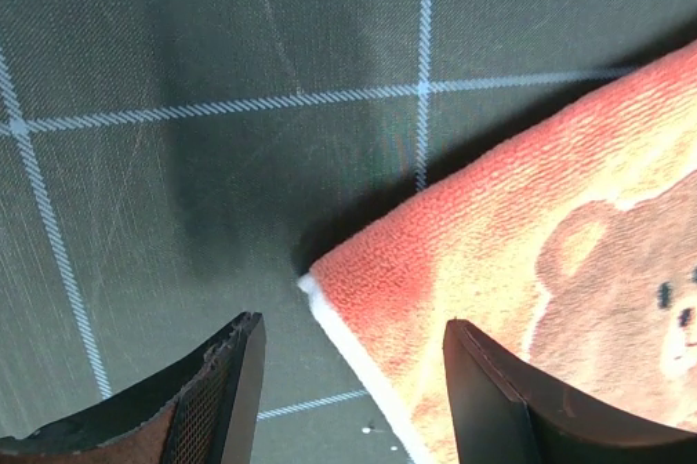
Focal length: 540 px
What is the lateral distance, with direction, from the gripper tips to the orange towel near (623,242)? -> About 0.095m to the right.
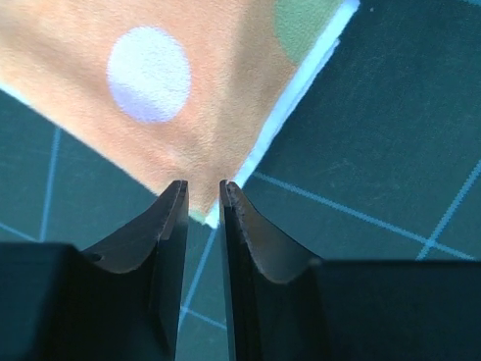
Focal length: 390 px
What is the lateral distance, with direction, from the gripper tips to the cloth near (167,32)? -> About 0.017m to the left.
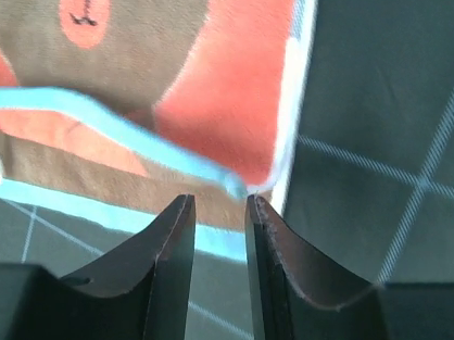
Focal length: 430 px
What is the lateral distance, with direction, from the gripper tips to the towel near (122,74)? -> About 0.057m to the left.
